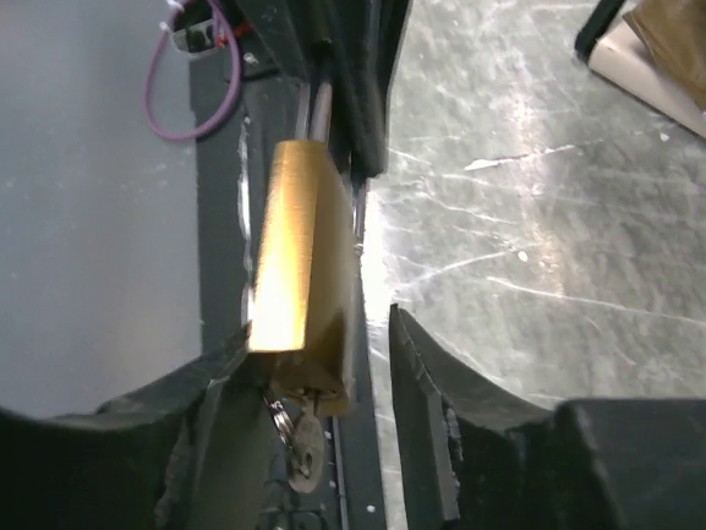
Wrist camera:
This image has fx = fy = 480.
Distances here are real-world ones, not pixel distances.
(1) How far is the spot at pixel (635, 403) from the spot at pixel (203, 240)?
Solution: roughly 46.4 centimeters
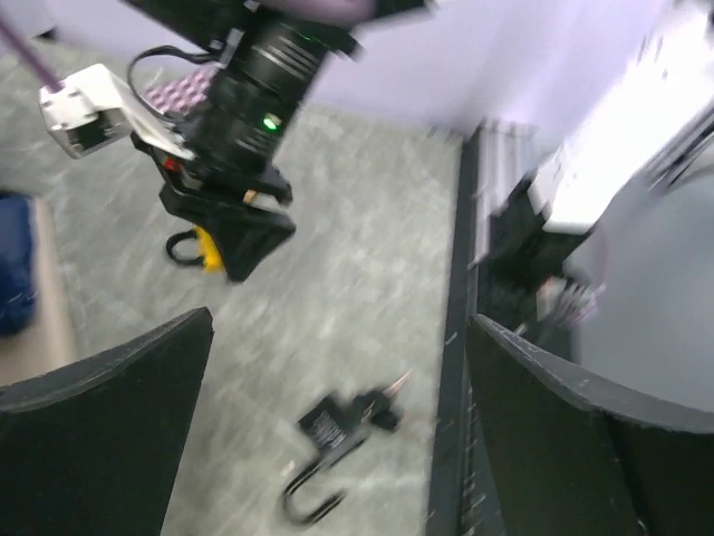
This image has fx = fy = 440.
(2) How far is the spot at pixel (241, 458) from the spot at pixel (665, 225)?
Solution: roughly 66.1 centimeters
